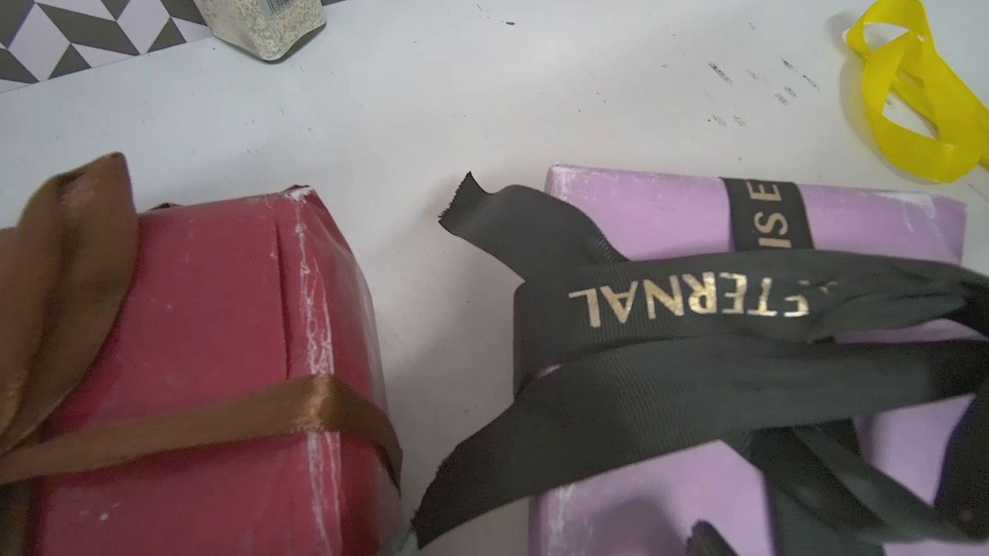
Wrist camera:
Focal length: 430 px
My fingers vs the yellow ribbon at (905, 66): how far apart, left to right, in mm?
Right: 262 mm

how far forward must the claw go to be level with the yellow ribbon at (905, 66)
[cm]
About 27 cm

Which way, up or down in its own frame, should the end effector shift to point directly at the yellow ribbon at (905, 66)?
Up

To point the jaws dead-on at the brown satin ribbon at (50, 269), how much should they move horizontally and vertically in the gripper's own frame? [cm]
Left: 11 cm and up: 5 cm

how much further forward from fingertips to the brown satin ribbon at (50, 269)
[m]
About 0.03 m

